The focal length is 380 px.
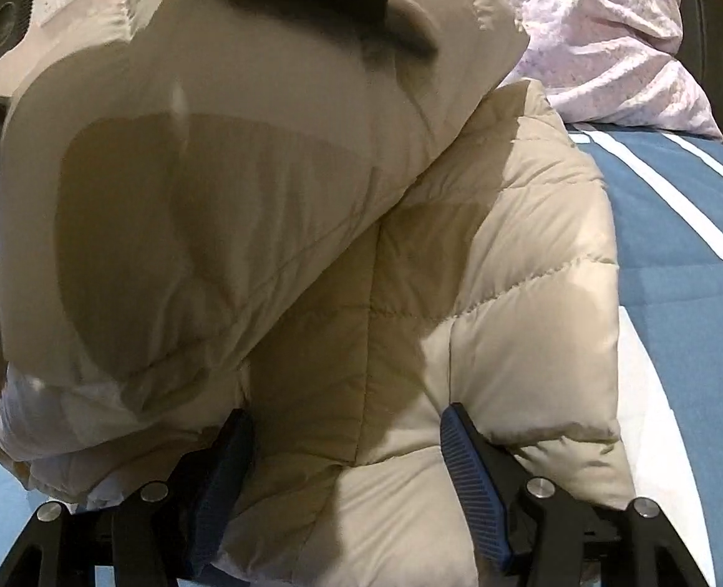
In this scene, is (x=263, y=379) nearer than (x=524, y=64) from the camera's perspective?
Yes

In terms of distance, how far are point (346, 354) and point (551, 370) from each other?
6.1 centimetres

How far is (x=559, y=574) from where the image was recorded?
47mm

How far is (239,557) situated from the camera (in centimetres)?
9.0

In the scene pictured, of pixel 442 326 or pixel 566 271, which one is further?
pixel 442 326

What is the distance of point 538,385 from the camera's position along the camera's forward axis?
3.50 inches

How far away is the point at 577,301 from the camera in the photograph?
87 mm

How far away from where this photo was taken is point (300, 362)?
119 mm

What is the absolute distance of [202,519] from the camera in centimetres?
6.6

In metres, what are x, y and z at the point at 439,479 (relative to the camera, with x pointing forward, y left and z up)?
(0.100, -0.023, -0.053)

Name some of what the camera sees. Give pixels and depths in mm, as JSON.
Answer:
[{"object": "jacket", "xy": [473, 349], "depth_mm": 108}]

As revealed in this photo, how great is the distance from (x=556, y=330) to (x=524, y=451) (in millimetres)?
33

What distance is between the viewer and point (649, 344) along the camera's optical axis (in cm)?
13.8

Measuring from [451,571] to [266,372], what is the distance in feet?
0.27

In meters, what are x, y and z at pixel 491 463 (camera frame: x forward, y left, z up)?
(0.083, -0.032, -0.040)

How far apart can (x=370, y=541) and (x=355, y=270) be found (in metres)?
0.08

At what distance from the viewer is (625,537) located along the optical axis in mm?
53

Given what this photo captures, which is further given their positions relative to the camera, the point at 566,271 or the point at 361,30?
the point at 566,271
